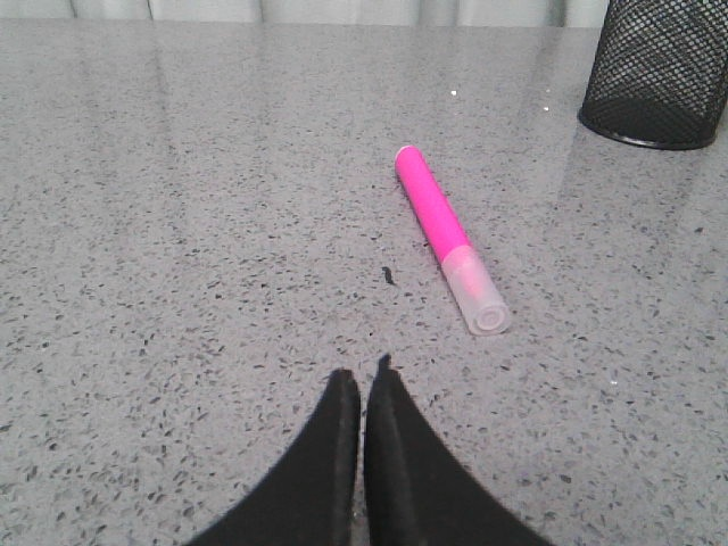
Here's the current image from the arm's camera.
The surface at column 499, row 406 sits 174 mm from the camera.
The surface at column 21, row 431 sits 163 mm from the camera.
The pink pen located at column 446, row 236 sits 233 mm from the camera.
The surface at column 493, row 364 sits 188 mm from the camera.
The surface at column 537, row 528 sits 143 mm from the camera.
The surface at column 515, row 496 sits 150 mm from the camera.
